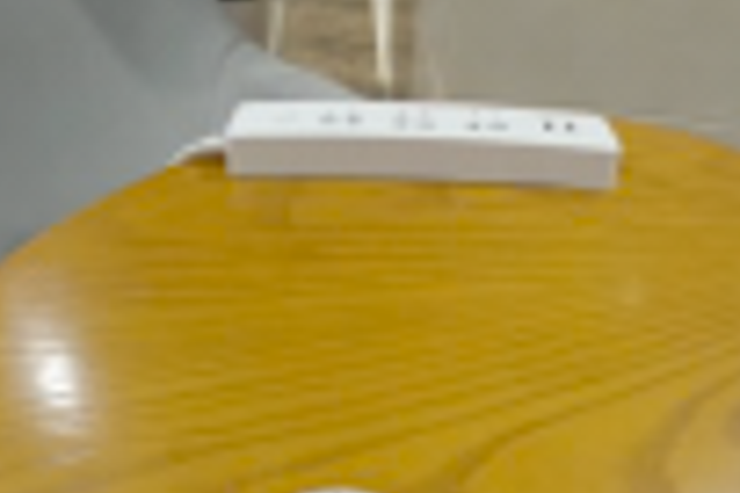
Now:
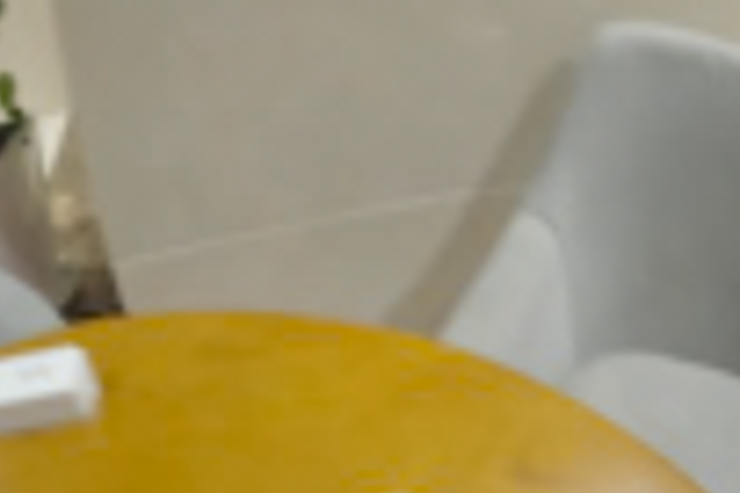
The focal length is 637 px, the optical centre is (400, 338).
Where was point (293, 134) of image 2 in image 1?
[652, 29]
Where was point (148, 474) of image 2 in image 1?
[704, 253]
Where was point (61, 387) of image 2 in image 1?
[600, 146]
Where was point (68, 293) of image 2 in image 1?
hidden
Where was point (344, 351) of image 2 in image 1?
out of view
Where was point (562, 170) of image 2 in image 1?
out of view
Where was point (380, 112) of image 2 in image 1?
[727, 36]
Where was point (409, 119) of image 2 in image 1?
out of view
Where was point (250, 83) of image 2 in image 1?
out of view
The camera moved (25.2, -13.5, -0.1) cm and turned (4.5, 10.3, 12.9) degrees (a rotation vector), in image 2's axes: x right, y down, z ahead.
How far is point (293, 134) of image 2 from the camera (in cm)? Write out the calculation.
Match in image 1: (652, 29)
Lens distortion: too large to triangulate
Estimated depth ≈ 82.1 cm
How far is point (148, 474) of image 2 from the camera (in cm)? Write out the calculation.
Match in image 1: (704, 253)
Lens distortion: too large to triangulate
Estimated depth ≈ 36.0 cm
